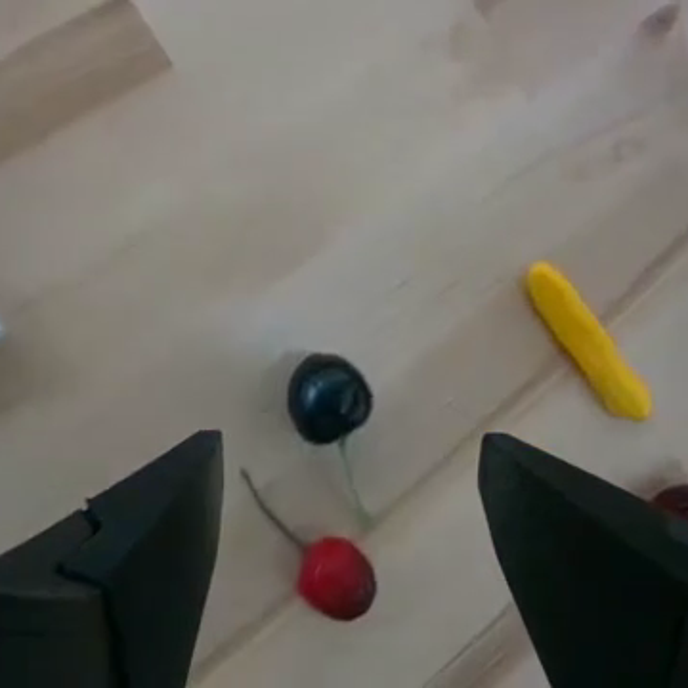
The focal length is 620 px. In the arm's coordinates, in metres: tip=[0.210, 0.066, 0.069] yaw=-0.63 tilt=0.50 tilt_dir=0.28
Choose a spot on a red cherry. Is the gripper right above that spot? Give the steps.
Red cherry: pixel (337, 581)
Where the gripper would land: (254, 427)
Error right in the image ~ 0.019 m
Error up in the image ~ -0.042 m
Image right, in the arm's axes = (cos(yaw), sin(yaw)) = (cos(-0.63), sin(-0.63)) = (0.808, -0.589)
Image up, in the arm's axes = (-sin(yaw), cos(yaw)) = (0.589, 0.808)
Move = error right * image right + error up * image up = 0.019 * (0.808, -0.589) + (-0.042) * (0.589, 0.808) = (-0.009, -0.045) m
Goal = tip + move = (0.210, 0.066) + (-0.009, -0.045) = (0.201, 0.021) m
Distance to move = sqrt((-0.009)**2 + (-0.045)**2) = 0.046 m
Lined up (within 0.02 m)? 0.046 >= 0.02, so no
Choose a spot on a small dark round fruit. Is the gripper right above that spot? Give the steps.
Small dark round fruit: pixel (327, 388)
Where the gripper would land: (254, 427)
Error right in the image ~ 0.015 m
Error up in the image ~ 0.011 m
Image right, in the arm's axes = (cos(yaw), sin(yaw)) = (cos(-0.63), sin(-0.63)) = (0.808, -0.589)
Image up, in the arm's axes = (-sin(yaw), cos(yaw)) = (0.589, 0.808)
Move = error right * image right + error up * image up = 0.015 * (0.808, -0.589) + 0.011 * (0.589, 0.808) = (0.019, 0.000) m
Goal = tip + move = (0.210, 0.066) + (0.019, 0.000) = (0.229, 0.066) m
Distance to move = sqrt(0.019**2 + 0.000**2) = 0.019 m
Lined up (within 0.02 m)? 0.019 < 0.02, so yes
